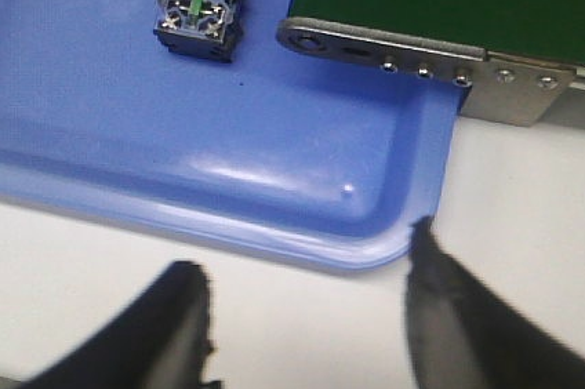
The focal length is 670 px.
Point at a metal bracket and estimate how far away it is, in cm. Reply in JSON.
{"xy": [515, 90], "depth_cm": 27.8}
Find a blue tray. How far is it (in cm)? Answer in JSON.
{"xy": [24, 83], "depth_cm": 33.2}
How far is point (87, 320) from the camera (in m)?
0.30
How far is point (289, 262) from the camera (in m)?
0.30
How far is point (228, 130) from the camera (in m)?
0.32
